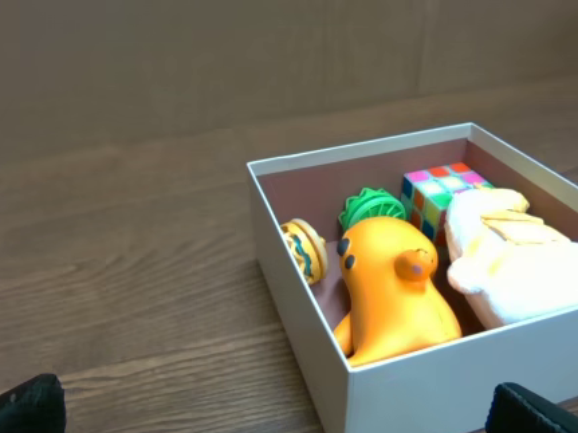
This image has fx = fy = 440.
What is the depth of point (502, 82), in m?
0.669
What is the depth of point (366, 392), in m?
0.184
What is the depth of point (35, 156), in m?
0.555
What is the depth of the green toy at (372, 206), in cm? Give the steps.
True span ≈ 4.9 cm
Edge pixels: (340, 215), (399, 200)
Apparent span = sqrt((399 - 340)^2 + (215 - 200)^2) = 61 px
Depth = focal length * true span / apparent span = 440 * 4.9 / 61 = 35.3 cm
